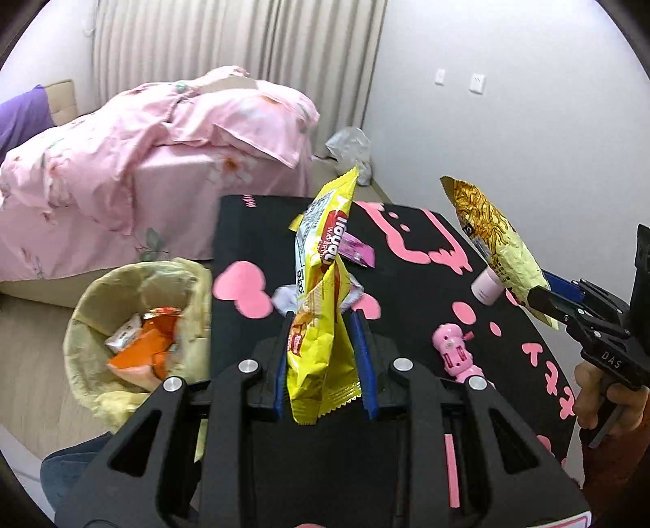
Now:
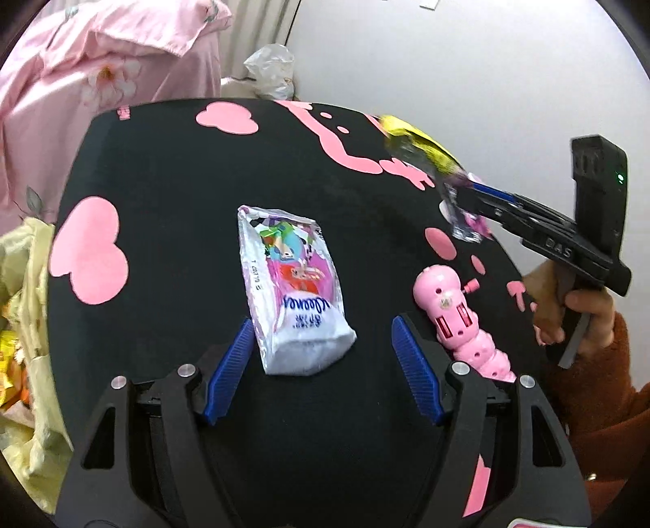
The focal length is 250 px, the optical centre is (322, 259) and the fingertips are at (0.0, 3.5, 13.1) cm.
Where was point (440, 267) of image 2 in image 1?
[451, 324]
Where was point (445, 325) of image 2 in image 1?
[449, 359]
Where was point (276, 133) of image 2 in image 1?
[358, 232]
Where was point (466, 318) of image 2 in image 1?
[462, 355]
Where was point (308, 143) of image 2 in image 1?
[377, 240]
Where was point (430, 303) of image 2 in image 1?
[440, 345]
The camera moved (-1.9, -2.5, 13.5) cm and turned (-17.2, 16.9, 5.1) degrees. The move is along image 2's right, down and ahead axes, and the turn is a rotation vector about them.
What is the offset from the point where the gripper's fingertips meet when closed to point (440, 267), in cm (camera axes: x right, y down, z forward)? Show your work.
Match in image 1: (451, 324)
Lens distortion: too large to triangulate
Depth ≈ 17.5 cm
Right of the camera ≈ 9.0 cm
Down from the camera ≈ 0.6 cm
Offset = (right, down, depth) - fingertips = (9.0, 0.6, 17.5) - (0.0, 3.5, 13.1) = (9.0, -2.9, 4.4) cm
Would the fingertips close on that exact spot? no
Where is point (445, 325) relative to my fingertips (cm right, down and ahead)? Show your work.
Match in image 1: (449, 359)
Lens distortion: too large to triangulate
Depth ≈ 16.0 cm
Right of the camera ≈ 8.9 cm
Down from the camera ≈ 4.7 cm
Offset = (right, down, depth) - fingertips = (8.9, 4.7, 16.0) - (0.0, 3.5, 13.1) = (8.9, 1.2, 2.9) cm
Would the fingertips close on that exact spot? no
